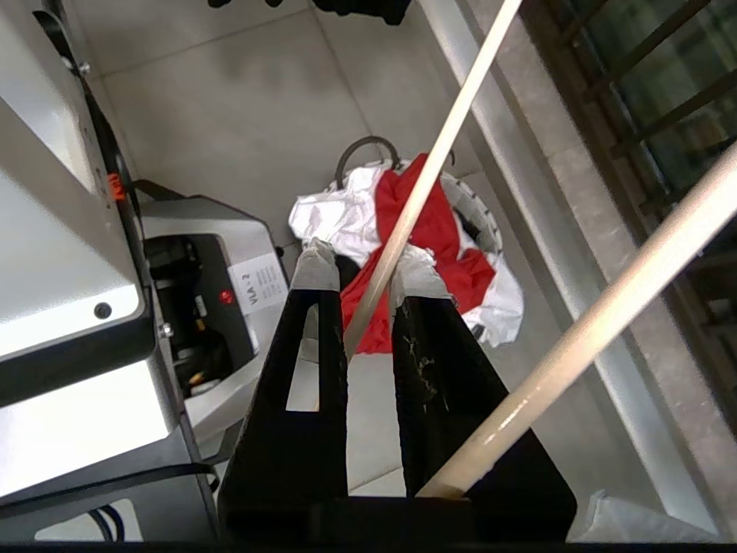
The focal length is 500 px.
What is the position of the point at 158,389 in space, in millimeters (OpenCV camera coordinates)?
(-135, 72, 310)

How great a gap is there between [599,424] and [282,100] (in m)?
1.137

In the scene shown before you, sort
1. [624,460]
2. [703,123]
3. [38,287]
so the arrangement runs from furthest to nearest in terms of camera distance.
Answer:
1. [624,460]
2. [703,123]
3. [38,287]

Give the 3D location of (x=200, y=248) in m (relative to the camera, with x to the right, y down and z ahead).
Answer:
(-0.340, -0.056, 0.987)

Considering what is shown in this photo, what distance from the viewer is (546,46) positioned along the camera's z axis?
3.508ft

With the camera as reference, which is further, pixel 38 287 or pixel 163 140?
pixel 163 140

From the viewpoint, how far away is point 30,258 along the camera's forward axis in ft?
0.767

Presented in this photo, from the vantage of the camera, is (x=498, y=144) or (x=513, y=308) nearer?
(x=513, y=308)

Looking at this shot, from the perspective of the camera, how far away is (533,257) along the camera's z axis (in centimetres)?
128.6

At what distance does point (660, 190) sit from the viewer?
39.53 inches

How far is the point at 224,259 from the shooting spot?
3.234 ft

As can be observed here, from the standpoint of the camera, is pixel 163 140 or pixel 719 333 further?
pixel 163 140

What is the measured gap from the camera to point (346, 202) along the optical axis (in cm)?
92.7

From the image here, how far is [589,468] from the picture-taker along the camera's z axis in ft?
4.089

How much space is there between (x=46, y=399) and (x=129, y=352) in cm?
5.6

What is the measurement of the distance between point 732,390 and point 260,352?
0.878m

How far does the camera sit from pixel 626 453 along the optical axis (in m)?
1.230

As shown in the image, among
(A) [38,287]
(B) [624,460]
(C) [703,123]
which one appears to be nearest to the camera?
(A) [38,287]

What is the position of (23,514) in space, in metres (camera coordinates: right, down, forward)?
(-0.208, 0.144, 0.280)

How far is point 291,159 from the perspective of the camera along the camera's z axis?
4.184 ft

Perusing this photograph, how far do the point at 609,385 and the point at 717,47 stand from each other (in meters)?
0.721

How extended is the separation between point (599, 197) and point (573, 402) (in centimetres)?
51.3

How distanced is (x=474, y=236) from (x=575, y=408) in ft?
1.840
